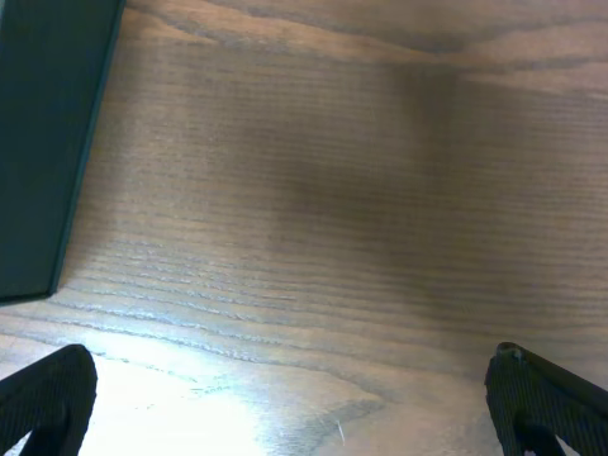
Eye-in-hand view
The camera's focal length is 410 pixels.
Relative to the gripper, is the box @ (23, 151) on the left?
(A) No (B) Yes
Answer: (B)
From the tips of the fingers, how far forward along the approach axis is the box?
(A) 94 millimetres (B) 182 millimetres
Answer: (A)
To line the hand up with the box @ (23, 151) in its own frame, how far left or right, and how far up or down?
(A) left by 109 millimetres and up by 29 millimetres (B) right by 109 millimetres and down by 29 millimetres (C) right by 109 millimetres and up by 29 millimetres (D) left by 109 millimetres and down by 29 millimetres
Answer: (A)
